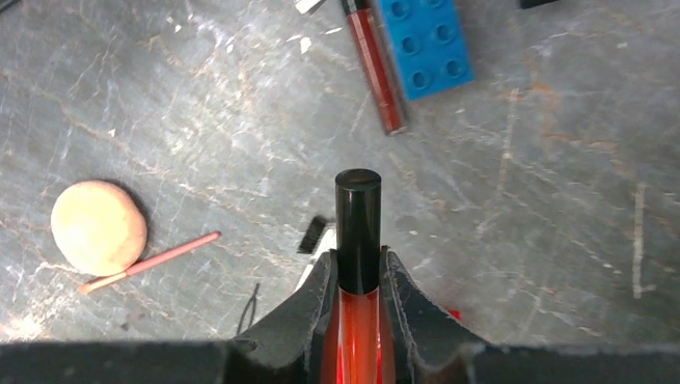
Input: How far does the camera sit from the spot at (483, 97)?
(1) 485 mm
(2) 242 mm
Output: 2
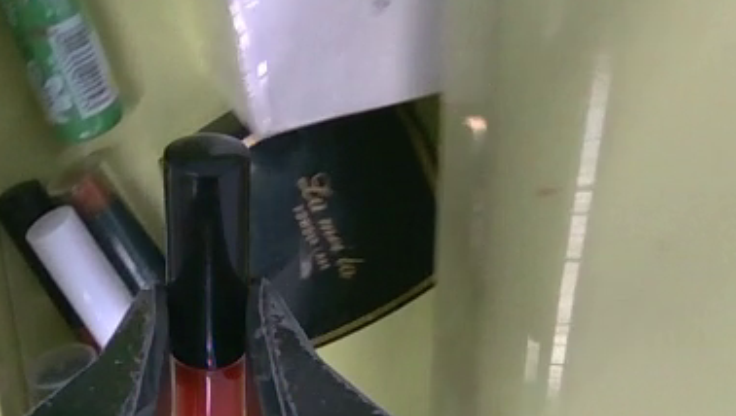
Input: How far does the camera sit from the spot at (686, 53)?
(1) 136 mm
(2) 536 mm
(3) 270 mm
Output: 1
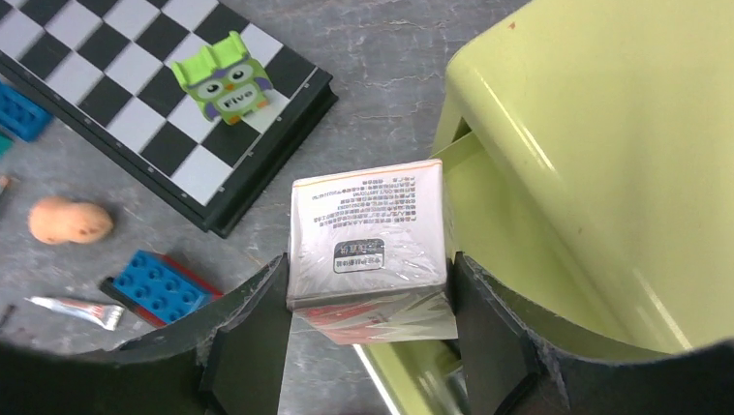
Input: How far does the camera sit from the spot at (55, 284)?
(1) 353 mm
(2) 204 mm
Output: 1
